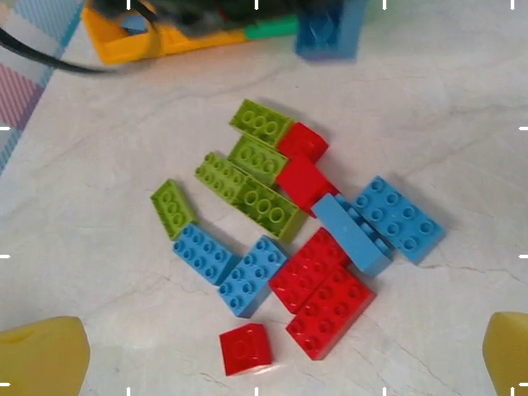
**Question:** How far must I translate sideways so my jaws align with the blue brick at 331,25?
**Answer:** Right 0.026 m

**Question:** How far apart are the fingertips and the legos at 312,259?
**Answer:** Around 0.217 m

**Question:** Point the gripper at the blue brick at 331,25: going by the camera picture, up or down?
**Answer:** Up

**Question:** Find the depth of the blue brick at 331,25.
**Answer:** Around 0.206 m

